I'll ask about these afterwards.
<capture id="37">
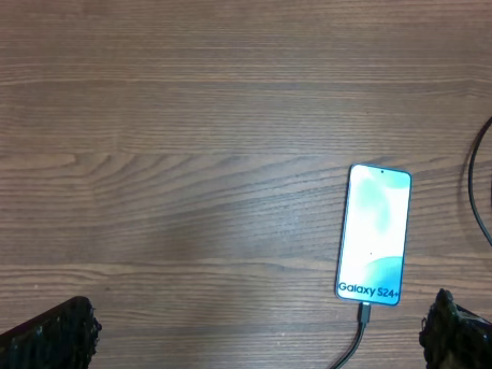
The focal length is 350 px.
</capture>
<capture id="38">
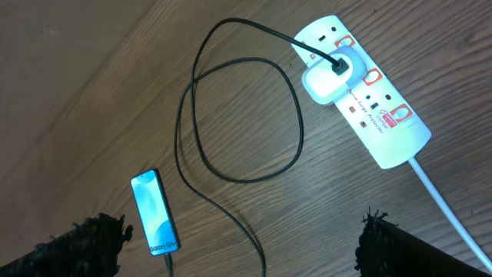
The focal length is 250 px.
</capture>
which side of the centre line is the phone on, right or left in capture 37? Right.
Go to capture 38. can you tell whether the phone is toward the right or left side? Left.
